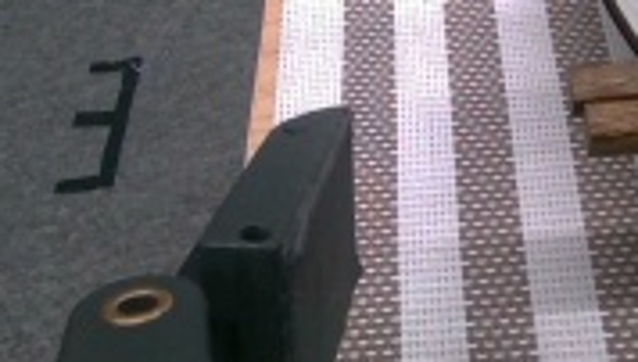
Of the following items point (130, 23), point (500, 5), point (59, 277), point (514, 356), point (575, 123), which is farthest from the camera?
point (130, 23)

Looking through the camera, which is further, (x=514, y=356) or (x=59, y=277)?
(x=59, y=277)

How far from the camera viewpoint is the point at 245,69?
1.024m

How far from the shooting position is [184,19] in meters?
1.097

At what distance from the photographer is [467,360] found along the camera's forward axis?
0.128 m

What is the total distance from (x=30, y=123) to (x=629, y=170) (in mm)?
1008

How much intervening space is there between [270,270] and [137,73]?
1026 mm

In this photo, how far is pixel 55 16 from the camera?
115.3 centimetres

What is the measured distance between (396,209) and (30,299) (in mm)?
840

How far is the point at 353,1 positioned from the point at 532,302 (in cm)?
8.3

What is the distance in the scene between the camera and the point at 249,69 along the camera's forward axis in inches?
40.27

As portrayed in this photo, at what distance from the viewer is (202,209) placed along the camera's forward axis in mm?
923

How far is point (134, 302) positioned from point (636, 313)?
0.291ft

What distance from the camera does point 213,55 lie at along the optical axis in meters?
1.050

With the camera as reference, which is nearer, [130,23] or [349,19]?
[349,19]

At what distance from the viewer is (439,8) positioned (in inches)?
6.73

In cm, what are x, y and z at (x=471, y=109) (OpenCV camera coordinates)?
(3.1, -1.4, 15.4)

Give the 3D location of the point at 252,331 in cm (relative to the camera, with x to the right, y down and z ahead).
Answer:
(-0.6, 1.3, 7.3)

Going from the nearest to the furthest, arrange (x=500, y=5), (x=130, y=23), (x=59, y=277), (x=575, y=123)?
(x=575, y=123) → (x=500, y=5) → (x=59, y=277) → (x=130, y=23)

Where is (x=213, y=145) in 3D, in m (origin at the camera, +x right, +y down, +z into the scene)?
(-0.123, -0.045, 0.970)

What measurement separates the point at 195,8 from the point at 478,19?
38.60 inches

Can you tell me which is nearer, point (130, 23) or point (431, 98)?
point (431, 98)

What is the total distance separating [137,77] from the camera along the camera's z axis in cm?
105.7
